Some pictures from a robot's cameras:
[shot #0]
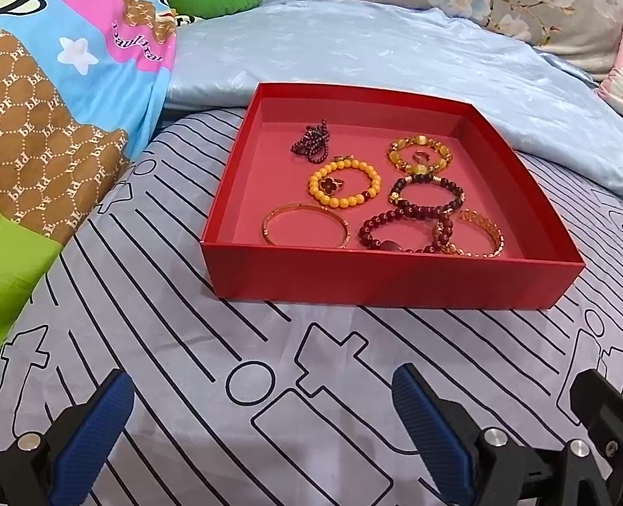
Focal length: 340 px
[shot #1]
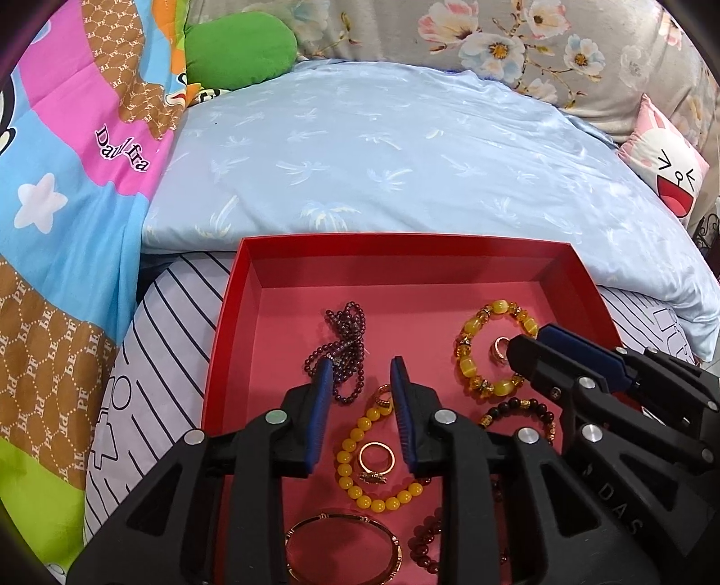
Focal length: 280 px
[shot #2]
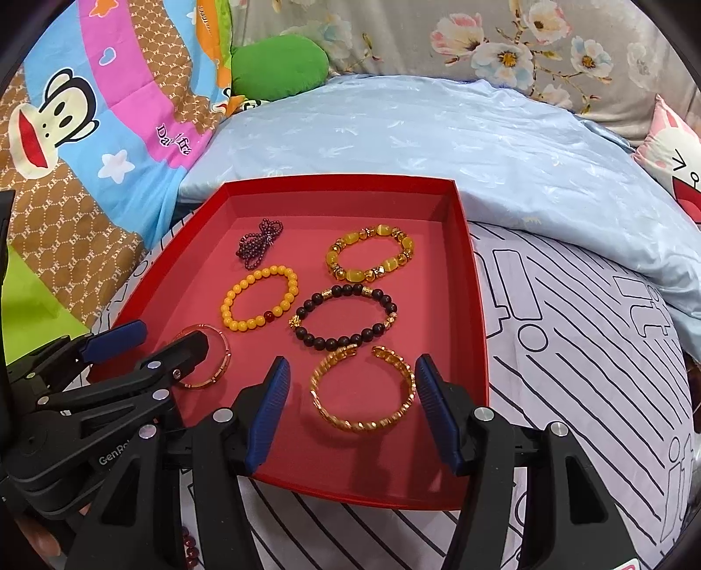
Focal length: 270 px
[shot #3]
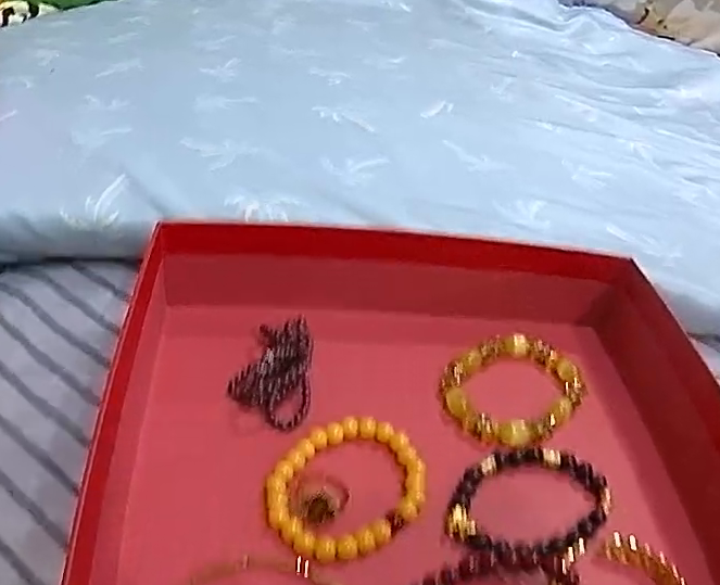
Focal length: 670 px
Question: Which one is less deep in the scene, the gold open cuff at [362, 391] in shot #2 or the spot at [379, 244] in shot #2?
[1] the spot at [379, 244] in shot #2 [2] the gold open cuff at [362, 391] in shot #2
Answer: [2] the gold open cuff at [362, 391] in shot #2

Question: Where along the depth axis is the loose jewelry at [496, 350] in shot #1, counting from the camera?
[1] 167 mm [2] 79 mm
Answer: [1] 167 mm

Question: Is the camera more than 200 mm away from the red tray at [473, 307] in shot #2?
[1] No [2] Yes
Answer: [1] No

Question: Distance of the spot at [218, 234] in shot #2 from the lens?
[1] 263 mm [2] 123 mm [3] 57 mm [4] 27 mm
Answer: [1] 263 mm

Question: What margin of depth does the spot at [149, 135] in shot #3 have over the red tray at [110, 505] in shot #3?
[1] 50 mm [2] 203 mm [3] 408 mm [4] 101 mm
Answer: [2] 203 mm

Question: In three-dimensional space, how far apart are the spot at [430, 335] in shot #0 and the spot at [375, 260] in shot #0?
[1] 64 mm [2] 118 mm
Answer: [1] 64 mm

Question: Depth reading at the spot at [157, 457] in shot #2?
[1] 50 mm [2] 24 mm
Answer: [1] 50 mm

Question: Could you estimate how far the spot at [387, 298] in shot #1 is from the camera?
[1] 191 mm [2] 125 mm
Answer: [1] 191 mm

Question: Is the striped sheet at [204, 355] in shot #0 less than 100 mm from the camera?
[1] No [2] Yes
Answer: [1] No

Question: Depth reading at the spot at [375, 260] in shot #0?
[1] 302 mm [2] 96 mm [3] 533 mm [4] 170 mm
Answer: [4] 170 mm

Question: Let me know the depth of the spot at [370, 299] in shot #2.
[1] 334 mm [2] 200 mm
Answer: [2] 200 mm

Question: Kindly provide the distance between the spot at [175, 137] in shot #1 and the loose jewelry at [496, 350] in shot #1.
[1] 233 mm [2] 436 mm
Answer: [2] 436 mm

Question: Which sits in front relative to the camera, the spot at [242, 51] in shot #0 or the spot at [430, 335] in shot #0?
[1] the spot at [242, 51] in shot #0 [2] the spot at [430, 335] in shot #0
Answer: [2] the spot at [430, 335] in shot #0

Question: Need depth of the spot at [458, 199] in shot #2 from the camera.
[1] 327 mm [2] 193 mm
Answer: [2] 193 mm

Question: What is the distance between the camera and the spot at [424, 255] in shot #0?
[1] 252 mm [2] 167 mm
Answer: [2] 167 mm

